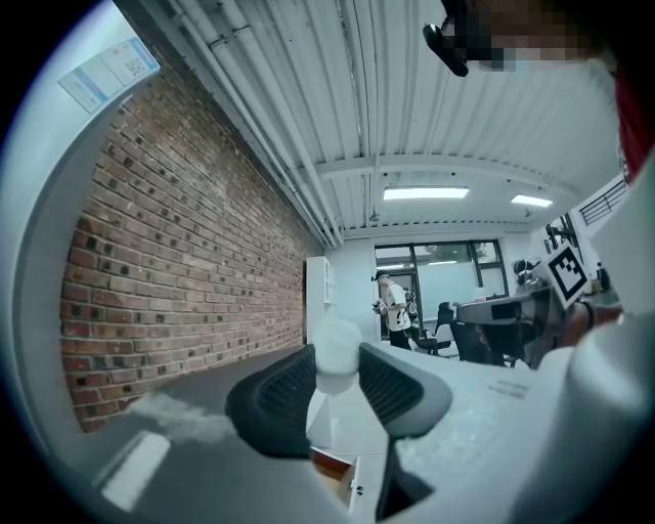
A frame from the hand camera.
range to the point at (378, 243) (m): 3.40
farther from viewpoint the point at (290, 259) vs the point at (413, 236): point at (413, 236)
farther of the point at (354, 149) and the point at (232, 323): point at (354, 149)
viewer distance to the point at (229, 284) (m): 0.89
